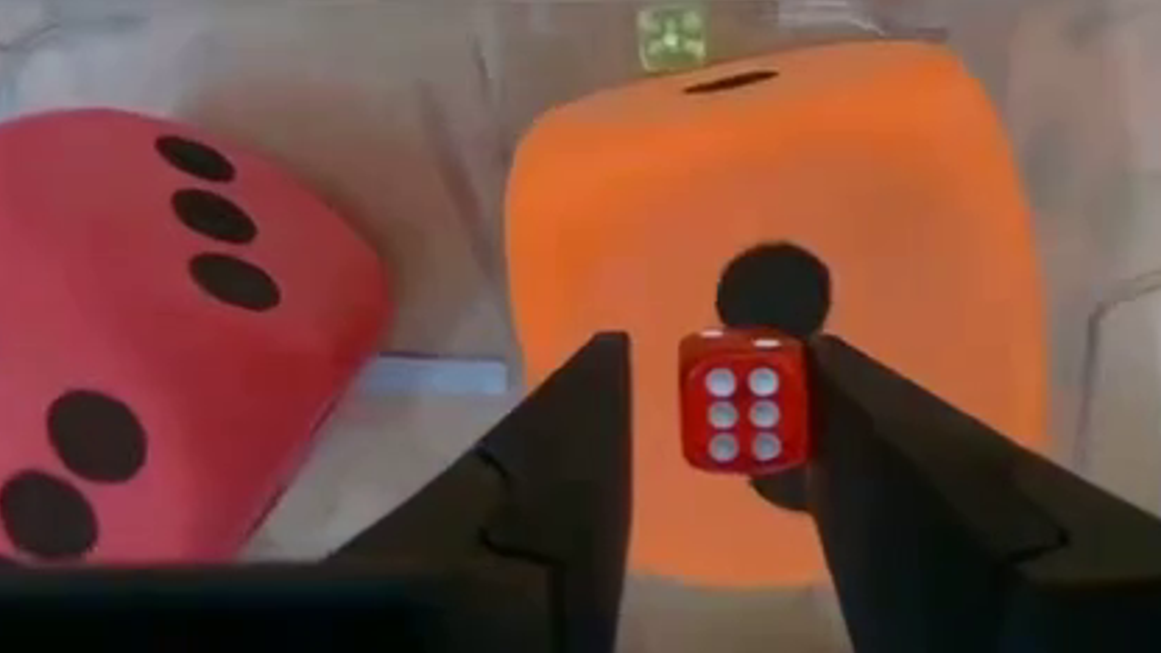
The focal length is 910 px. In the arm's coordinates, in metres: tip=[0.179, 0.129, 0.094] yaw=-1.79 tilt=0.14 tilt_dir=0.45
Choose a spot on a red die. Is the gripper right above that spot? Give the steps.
Red die: at (746, 422)
Going straight down, the gripper lands at: (728, 369)
Gap right in the image: about 0.002 m
Gap up in the image: about -0.001 m
Image right, in the arm's axes = (cos(yaw), sin(yaw)) = (cos(-1.79), sin(-1.79)) = (-0.217, -0.976)
Image up, in the arm's axes = (-sin(yaw), cos(yaw)) = (0.976, -0.217)
Move = gap right * image right + gap up * image up = 0.002 * (-0.217, -0.976) + (-0.001) * (0.976, -0.217) = (-0.001, -0.002) m
Goal = tip + move = (0.179, 0.129) + (-0.001, -0.002) = (0.178, 0.127) m
Length of the move = sqrt((-0.001)^2 + (-0.002)^2) = 0.002 m
Lined up (within 0.02 m)? 0.002 < 0.02, so yes
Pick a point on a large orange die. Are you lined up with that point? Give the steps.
Large orange die: at (777, 191)
Going straight down, the gripper lands at: (728, 369)
Gap right in the image: about 0.007 m
Gap up in the image: about 0.015 m
Image right, in the arm's axes = (cos(yaw), sin(yaw)) = (cos(-1.79), sin(-1.79)) = (-0.217, -0.976)
Image up, in the arm's axes = (-sin(yaw), cos(yaw)) = (0.976, -0.217)
Move = gap right * image right + gap up * image up = 0.007 * (-0.217, -0.976) + 0.015 * (0.976, -0.217) = (0.013, -0.010) m
Goal = tip + move = (0.179, 0.129) + (0.013, -0.010) = (0.192, 0.119) m
Length of the move = sqrt(0.013^2 + (-0.010)^2) = 0.016 m
Lined up (within 0.02 m)? 0.016 < 0.02, so yes
